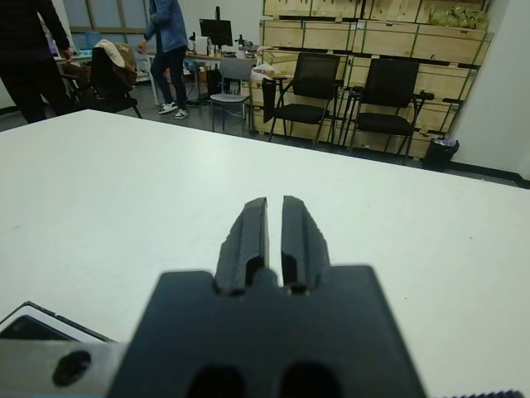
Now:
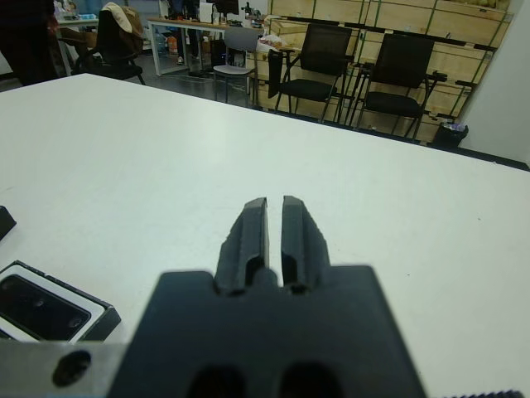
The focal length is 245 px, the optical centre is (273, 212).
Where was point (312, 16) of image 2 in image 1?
[302, 45]
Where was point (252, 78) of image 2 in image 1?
[248, 104]
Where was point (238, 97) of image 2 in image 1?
[234, 122]
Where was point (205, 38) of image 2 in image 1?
[201, 68]
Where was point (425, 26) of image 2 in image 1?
[409, 49]
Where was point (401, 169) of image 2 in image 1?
[393, 191]
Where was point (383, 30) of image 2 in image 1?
[370, 55]
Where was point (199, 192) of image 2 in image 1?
[200, 224]
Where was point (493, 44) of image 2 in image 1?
[476, 62]
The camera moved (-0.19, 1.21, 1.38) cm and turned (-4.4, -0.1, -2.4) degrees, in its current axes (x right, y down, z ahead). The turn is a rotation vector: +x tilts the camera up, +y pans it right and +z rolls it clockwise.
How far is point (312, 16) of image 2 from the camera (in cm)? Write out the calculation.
In image 1: (302, 45)
Lens distortion: small
Corrected for the turn = (302, 45) rotated by (4.4, 0.1, 2.4) degrees = (312, 17)
Parallax in y = 17 - 16 = 1 px, too small to triangulate
Estimated depth ≈ 246.3 cm
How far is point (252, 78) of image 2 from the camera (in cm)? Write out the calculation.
In image 1: (248, 104)
Lens distortion: small
Corrected for the turn = (248, 104) rotated by (4.4, 0.1, 2.4) degrees = (253, 80)
Parallax in y = 80 - 78 = 2 px, too small to triangulate
Estimated depth ≈ 268.0 cm
